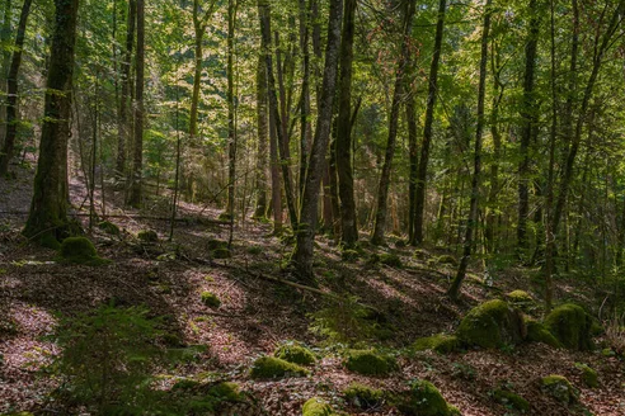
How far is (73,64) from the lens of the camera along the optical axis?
8569 millimetres

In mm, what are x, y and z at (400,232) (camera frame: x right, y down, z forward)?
(4713, 1319, 23673)

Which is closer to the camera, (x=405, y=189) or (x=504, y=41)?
(x=504, y=41)

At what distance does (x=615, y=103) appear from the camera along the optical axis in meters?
15.8

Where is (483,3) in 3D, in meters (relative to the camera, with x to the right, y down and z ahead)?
(5.28, -6.35, 13.57)

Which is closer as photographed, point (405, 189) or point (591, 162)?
point (591, 162)

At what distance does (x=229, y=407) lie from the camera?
4.31m

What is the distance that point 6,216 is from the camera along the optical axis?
1129 centimetres

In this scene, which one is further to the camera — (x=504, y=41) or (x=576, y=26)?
(x=504, y=41)

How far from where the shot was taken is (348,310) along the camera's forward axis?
694cm

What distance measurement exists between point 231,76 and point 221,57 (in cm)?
167

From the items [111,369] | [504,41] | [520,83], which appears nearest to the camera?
[111,369]

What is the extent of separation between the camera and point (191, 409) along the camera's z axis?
4080mm

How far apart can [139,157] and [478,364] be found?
39.7 ft

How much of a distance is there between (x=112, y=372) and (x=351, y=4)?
934 cm

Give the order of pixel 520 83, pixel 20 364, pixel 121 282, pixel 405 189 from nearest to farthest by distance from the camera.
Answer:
pixel 20 364
pixel 121 282
pixel 520 83
pixel 405 189

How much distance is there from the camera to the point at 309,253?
29.9ft

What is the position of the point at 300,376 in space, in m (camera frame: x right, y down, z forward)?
(-0.15, 1.99, 5.23)

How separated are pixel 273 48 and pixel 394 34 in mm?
4014

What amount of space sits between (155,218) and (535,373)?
11.1 metres

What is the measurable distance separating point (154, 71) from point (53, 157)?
12.8m

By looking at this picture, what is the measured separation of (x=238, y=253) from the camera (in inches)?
447

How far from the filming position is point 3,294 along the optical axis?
5.93 metres
